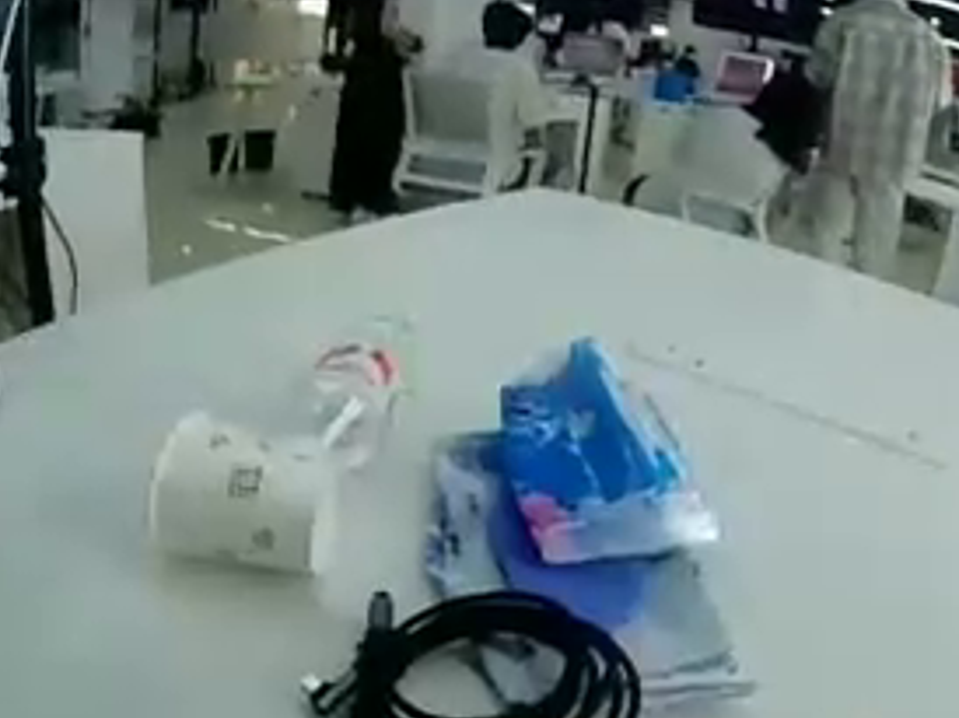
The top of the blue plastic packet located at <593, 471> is six centimetres above the tabletop.
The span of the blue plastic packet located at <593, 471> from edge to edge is nine centimetres.
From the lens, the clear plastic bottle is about forty-two centimetres away.
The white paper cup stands six centimetres high.
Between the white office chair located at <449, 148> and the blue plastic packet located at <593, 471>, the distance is two hundred eighty-eight centimetres.
